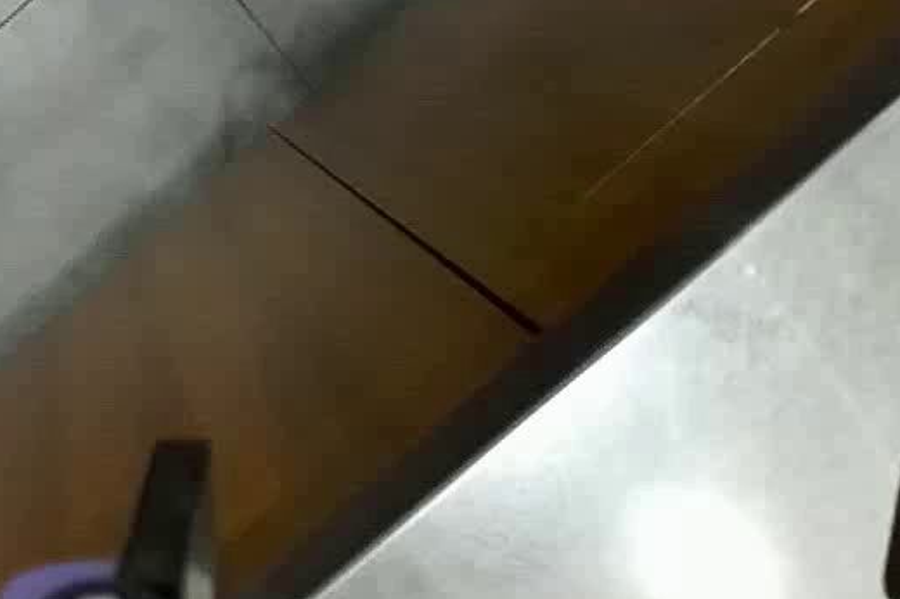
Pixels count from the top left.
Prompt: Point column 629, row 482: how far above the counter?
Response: approximately 0.0 cm

